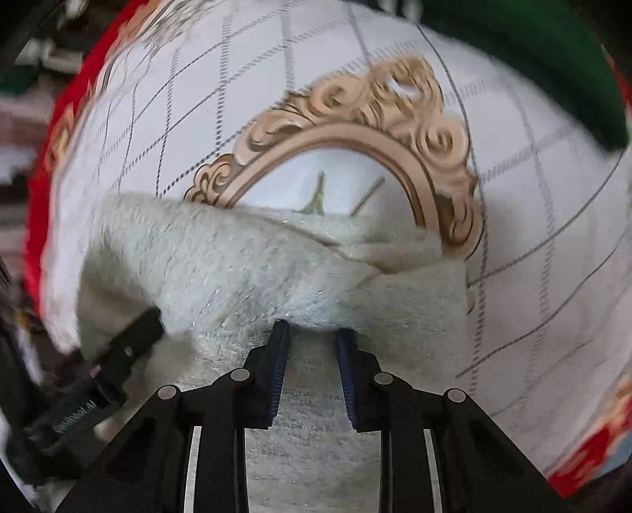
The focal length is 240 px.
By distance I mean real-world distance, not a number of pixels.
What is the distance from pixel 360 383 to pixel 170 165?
17.0cm

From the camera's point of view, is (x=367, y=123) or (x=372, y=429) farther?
(x=367, y=123)

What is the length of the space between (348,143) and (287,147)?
34 millimetres

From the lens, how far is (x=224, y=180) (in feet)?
0.436

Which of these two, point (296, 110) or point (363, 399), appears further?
point (296, 110)

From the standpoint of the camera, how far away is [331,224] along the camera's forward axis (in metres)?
0.128

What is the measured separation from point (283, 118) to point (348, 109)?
0.122ft

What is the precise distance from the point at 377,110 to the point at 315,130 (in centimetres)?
3.7

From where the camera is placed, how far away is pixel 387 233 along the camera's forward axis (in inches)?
4.88

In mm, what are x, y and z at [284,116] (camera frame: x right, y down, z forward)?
(-16, -88, 122)

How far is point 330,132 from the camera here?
0.120m

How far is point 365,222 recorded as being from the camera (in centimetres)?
12.5

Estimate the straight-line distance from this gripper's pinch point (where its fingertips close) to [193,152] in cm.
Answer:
13.6

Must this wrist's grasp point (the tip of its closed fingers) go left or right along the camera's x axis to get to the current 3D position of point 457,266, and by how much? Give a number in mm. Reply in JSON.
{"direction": "right", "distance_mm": 75}

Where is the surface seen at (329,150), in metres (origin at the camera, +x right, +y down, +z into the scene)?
(0.009, -0.063, 0.122)

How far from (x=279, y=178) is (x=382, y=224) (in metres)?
0.061

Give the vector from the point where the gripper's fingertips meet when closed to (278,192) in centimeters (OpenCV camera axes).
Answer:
(-1.9, -7.8, 0.1)

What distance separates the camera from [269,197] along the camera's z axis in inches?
5.15

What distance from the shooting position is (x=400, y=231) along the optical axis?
123 millimetres

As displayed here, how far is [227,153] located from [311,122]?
5.3cm

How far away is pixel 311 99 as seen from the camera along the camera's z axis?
11.8 cm

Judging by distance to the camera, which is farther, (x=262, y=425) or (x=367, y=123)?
(x=367, y=123)

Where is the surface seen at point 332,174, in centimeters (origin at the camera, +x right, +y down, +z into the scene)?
(1.1, -5.0, 12.4)

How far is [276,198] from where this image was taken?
13.0 cm
